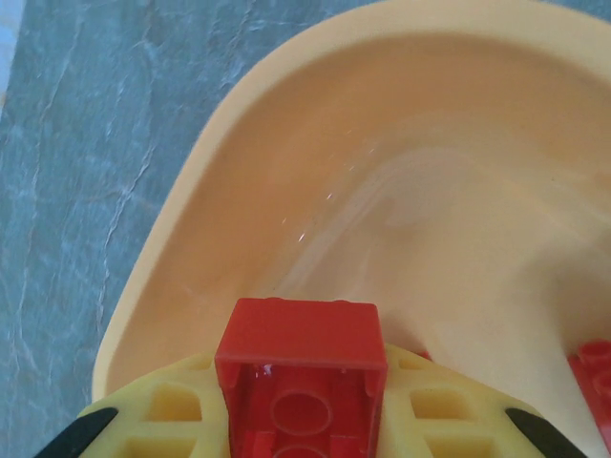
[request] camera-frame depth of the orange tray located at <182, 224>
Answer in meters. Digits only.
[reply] 0.092
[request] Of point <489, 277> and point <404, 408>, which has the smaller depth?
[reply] point <404, 408>
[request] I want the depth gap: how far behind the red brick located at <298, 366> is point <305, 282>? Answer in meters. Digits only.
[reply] 0.072
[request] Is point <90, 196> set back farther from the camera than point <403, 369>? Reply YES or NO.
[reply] YES.
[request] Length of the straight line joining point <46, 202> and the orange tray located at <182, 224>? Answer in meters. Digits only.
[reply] 0.174
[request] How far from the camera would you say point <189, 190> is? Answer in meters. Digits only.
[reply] 0.084
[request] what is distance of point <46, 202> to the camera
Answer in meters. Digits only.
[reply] 0.215
